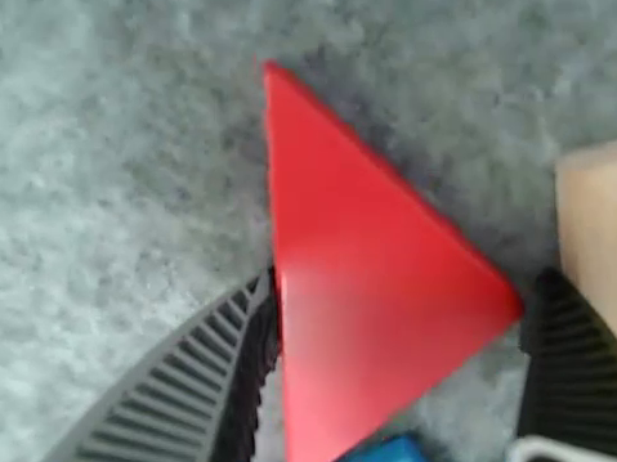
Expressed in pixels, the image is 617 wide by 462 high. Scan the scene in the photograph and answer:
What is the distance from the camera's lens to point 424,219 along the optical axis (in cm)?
10.1

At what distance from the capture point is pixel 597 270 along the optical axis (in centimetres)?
10.3

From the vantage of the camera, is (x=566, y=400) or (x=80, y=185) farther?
(x=80, y=185)

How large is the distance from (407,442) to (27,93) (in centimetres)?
10.4

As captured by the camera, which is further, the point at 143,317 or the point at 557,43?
the point at 143,317

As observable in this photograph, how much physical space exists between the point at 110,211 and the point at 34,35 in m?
0.032

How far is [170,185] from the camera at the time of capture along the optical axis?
0.348 ft

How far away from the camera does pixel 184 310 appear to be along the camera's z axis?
0.119m

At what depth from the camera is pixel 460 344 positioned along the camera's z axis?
112mm

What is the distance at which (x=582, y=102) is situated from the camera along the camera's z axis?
9.6cm

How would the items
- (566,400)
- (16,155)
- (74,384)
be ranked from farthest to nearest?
(74,384) > (16,155) > (566,400)

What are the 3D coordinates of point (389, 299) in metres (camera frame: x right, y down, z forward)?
(0.015, 0.013, 0.108)

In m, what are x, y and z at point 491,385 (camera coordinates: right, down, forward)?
(0.040, 0.034, 0.126)

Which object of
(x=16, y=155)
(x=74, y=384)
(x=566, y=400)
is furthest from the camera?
(x=74, y=384)

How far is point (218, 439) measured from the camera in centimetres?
8.5

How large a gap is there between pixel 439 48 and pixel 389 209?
1.10 inches

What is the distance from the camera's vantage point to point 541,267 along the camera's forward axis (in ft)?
0.373

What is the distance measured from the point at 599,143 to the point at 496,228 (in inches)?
0.91

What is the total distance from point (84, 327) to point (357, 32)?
0.079 metres

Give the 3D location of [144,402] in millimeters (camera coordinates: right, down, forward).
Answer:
(-25, 26, 90)

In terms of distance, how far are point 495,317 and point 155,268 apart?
66mm

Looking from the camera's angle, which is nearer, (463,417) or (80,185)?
(80,185)

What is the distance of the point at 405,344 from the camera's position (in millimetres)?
112
